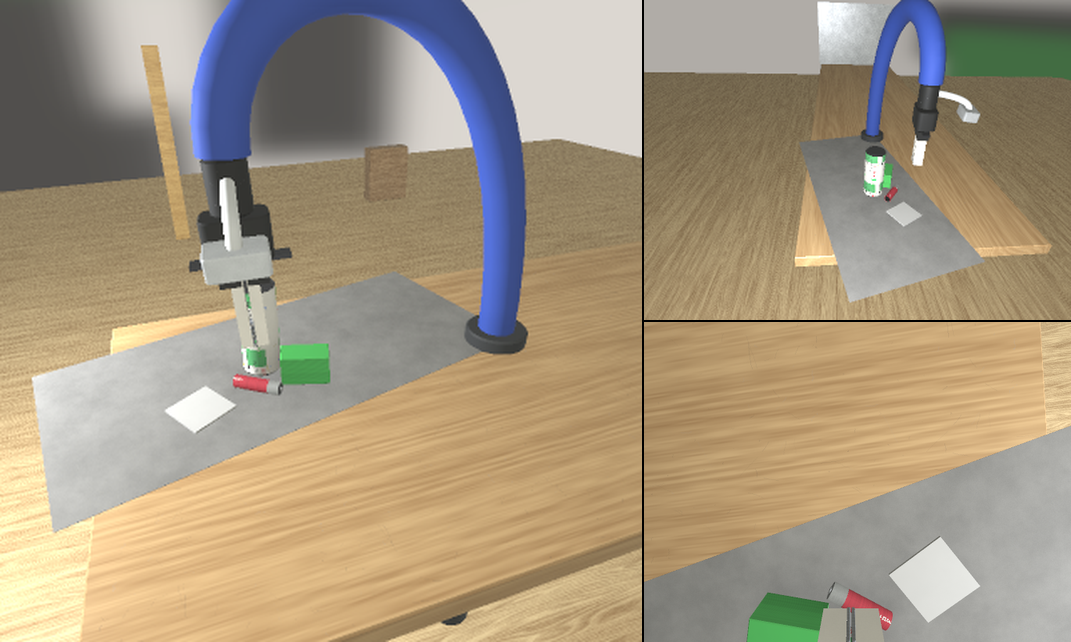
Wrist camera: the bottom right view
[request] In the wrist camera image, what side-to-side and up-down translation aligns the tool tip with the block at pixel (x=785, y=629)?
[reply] 5.7 centimeters to the left, 5.6 centimeters down.
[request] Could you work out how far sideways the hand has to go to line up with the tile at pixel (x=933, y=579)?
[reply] 8.2 centimeters to the right.
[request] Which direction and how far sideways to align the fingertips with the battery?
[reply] 0.7 centimeters to the right.
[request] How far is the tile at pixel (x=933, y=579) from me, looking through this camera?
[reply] ~23.8 centimeters.
